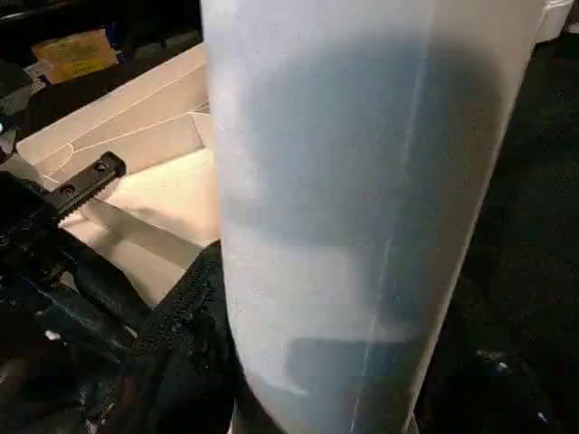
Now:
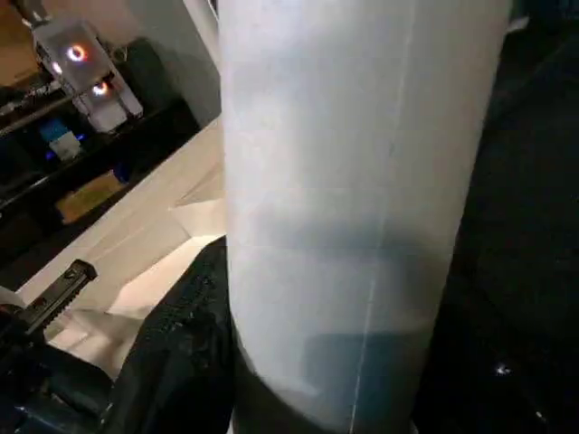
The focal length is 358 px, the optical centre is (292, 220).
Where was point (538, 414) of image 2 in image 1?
on the gripper
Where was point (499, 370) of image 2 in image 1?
on the gripper
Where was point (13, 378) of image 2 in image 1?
[38, 259]
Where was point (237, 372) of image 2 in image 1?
on the gripper
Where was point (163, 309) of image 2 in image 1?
on the gripper
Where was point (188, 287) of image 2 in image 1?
on the gripper
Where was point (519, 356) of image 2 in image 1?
on the gripper
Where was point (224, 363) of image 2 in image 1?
on the gripper
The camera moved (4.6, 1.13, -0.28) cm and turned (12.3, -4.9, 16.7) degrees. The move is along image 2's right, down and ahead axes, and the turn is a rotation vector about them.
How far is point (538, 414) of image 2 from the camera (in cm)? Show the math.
Match in image 1: it moves with the camera, so can't triangulate
Depth by eye ≈ 5.3 cm
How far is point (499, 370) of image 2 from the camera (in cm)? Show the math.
Match in image 1: it moves with the camera, so can't triangulate
Depth by eye ≈ 5.9 cm
